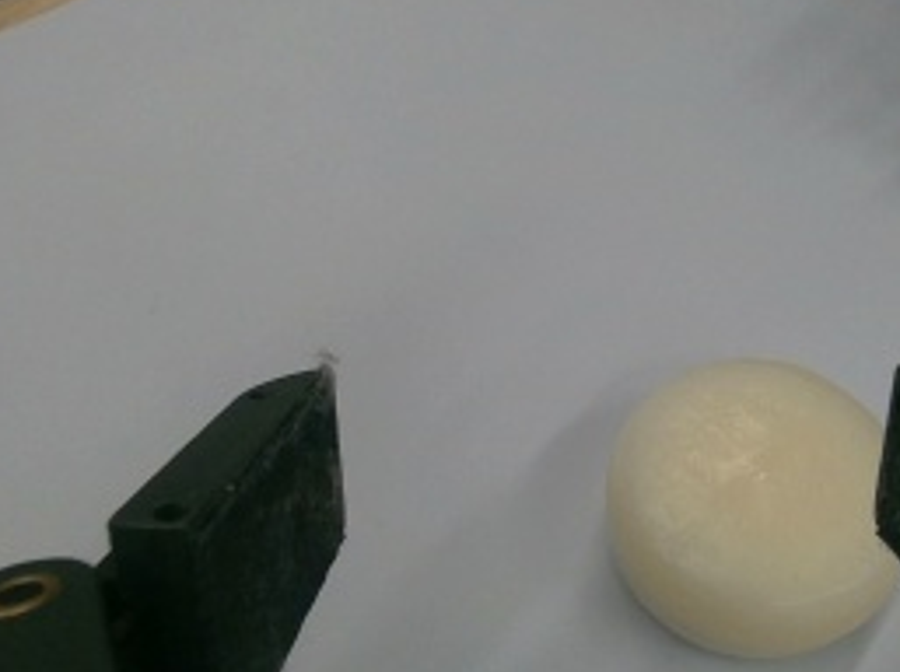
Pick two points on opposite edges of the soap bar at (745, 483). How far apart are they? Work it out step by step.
Real span ≈ 6.6 cm
Opposite edges: (730, 361), (767, 656)
Apparent span = √((767 - 730)² + (656 - 361)²) = 297 px
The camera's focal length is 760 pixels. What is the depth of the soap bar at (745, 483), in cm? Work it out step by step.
Depth = focal length · real span / apparent span = 760 · 6.6 / 297 = 16.9 cm
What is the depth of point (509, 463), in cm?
20.4
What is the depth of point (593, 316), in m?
0.233
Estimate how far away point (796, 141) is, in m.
0.280
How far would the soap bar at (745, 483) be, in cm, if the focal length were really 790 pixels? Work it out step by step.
Depth = focal length · real span / apparent span = 790 · 6.6 / 297 = 17.6 cm
